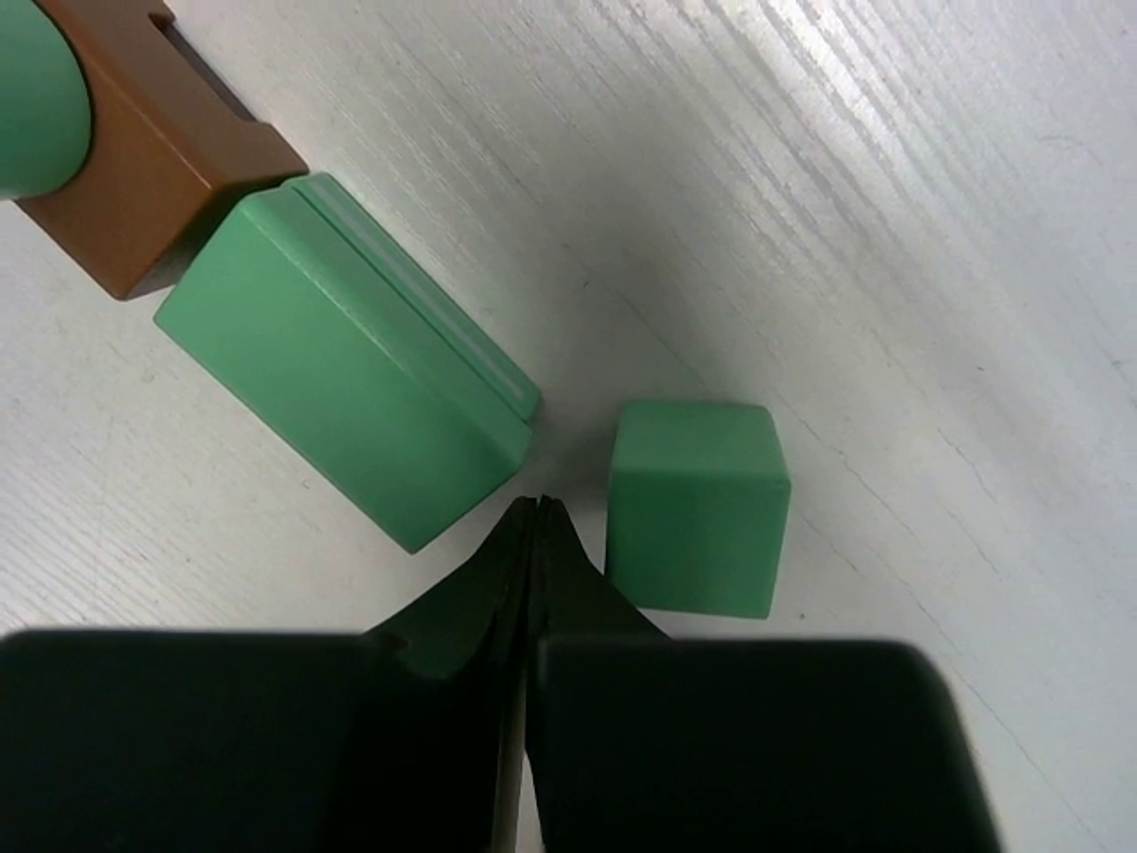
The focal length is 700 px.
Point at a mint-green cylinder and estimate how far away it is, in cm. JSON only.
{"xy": [45, 105], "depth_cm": 9.2}
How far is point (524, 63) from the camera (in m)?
0.116
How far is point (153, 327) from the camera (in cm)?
14.7
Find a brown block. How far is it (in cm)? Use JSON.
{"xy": [174, 155], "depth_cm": 10.2}
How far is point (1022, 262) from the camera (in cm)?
11.9
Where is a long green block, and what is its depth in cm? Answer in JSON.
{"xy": [302, 306], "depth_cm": 10.9}
